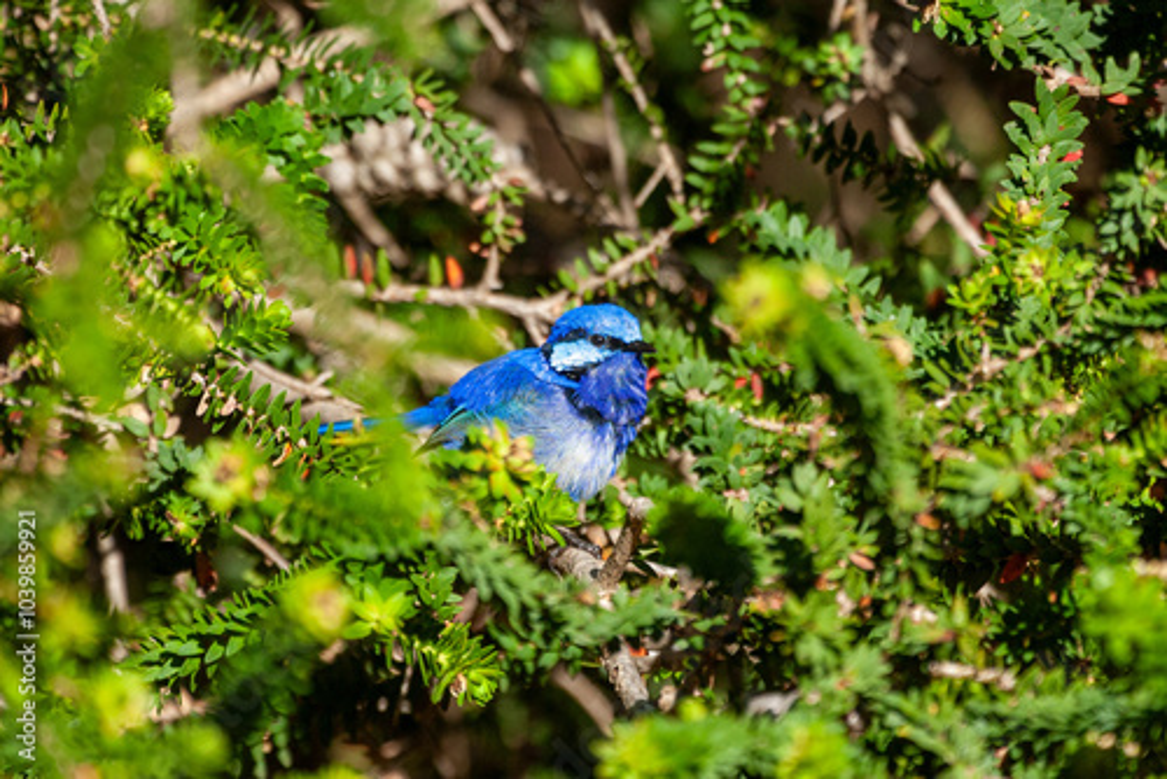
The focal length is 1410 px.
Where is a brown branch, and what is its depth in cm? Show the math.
Pixel: (470, 299)
Edge pixels: (348, 285), (558, 309)
Size in pixels = √((558 − 348)² + (309 − 285)²) = 211 px
Actual size ≈ 6.0 cm
Depth = focal length × actual size ÷ size in pixels = 1410 × 6.0 ÷ 211 = 40.1 cm
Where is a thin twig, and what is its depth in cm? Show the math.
Pixel: (937, 187)
Edge pixels: (888, 113), (983, 255)
Size in pixels = √((983 − 888)² + (255 − 113)²) = 171 px
Actual size ≈ 5.0 cm
Depth = focal length × actual size ÷ size in pixels = 1410 × 5.0 ÷ 171 = 41.2 cm
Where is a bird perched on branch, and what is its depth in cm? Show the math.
Pixel: (554, 397)
Edge pixels: (320, 430), (645, 376)
Size in pixels = √((645 − 320)² + (430 − 376)²) = 329 px
Actual size ≈ 9.4 cm
Depth = focal length × actual size ÷ size in pixels = 1410 × 9.4 ÷ 329 = 40.3 cm
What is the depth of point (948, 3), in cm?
30.7
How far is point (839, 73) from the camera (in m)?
0.368
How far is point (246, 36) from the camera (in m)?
0.359
